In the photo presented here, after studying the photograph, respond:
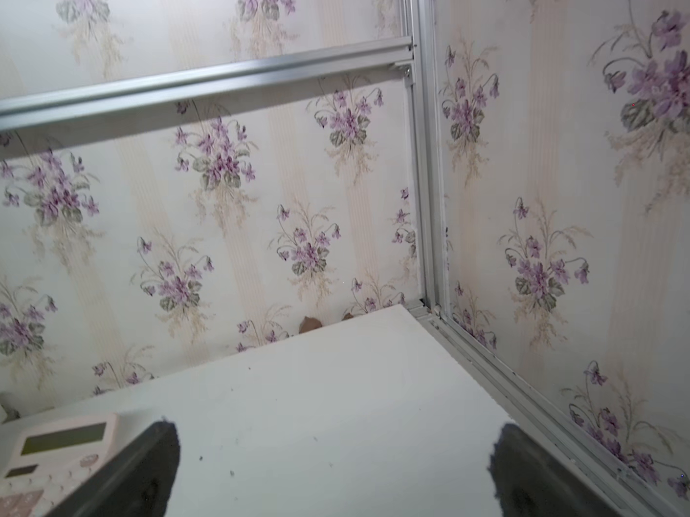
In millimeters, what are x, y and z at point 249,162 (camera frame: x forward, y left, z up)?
(514, 153, 143)

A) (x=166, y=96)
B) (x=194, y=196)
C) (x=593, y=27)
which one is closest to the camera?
(x=593, y=27)

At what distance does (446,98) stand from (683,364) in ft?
1.314

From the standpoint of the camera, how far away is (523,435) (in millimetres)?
88

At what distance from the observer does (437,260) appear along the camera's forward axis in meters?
0.611

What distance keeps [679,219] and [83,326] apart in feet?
2.394

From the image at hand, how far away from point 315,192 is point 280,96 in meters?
0.149

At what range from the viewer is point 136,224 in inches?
19.31

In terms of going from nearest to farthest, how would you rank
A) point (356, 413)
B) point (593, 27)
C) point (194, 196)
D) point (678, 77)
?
1. point (678, 77)
2. point (593, 27)
3. point (356, 413)
4. point (194, 196)

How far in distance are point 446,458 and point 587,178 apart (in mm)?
295

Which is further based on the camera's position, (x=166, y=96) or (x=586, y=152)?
(x=166, y=96)

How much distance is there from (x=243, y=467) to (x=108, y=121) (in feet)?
1.519

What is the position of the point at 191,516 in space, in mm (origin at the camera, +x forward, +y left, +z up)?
(307, 146, -228)

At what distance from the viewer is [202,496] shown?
1.064ft

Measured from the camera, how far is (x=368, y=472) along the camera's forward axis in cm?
32.7

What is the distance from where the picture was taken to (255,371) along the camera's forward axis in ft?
1.604

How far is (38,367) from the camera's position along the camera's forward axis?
49.1cm

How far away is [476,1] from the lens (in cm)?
41.9

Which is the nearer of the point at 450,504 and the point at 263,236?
the point at 450,504

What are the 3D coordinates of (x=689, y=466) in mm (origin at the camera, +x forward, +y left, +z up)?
(310, -303, -171)

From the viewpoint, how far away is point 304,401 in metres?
0.421

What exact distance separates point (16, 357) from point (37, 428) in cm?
17.9
